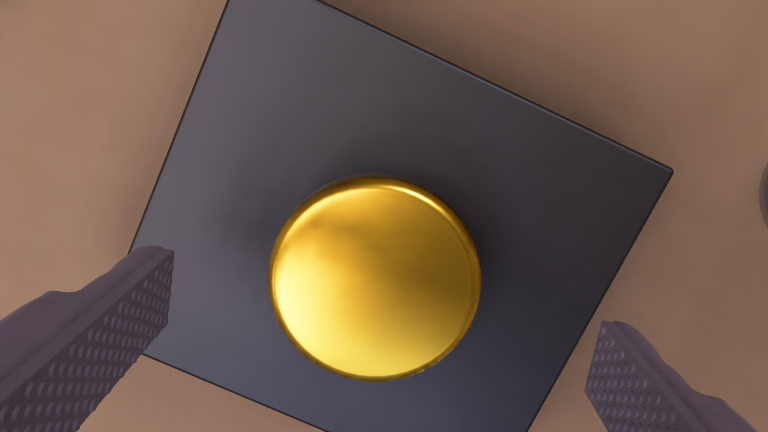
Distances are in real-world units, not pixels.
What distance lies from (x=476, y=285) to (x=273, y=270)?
6.5cm

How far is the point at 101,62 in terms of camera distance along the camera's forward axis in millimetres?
298

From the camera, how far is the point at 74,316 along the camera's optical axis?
0.14m

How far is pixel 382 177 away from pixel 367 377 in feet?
0.22

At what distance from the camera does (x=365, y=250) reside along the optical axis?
0.710 feet

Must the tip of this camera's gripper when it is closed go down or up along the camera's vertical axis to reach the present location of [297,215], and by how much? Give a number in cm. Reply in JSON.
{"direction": "up", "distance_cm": 3.2}

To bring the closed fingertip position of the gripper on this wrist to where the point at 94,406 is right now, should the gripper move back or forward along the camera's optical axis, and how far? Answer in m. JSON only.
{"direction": "back", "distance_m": 0.053}

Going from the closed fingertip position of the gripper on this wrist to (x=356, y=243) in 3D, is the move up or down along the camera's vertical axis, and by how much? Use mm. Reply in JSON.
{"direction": "up", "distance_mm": 23}

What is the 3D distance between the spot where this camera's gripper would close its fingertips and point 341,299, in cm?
2.0

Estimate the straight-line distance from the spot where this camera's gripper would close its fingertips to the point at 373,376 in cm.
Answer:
3.0

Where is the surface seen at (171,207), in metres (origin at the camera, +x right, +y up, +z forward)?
(-0.078, 0.003, 0.250)

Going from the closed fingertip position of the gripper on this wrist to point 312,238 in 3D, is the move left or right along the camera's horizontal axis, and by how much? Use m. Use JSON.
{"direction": "left", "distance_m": 0.023}

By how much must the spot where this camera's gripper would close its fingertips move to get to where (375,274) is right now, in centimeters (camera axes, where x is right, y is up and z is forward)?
(-0.3, 1.3, 1.2)

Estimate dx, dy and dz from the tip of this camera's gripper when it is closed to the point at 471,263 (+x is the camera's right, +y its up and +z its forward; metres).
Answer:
(0.028, 0.017, 0.011)

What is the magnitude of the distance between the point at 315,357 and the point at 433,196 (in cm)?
6.6

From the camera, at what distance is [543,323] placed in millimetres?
258

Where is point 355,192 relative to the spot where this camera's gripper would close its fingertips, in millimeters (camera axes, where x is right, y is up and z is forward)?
(-9, 39, 6)

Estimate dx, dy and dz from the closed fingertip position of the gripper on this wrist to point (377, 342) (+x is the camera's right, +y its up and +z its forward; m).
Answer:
(-0.002, -0.010, 0.017)

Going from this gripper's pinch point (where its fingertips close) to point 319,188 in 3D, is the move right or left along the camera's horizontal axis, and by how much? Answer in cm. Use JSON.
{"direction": "left", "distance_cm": 2.1}

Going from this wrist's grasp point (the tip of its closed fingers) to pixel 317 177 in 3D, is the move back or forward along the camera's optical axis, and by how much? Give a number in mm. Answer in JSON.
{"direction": "forward", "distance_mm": 41}
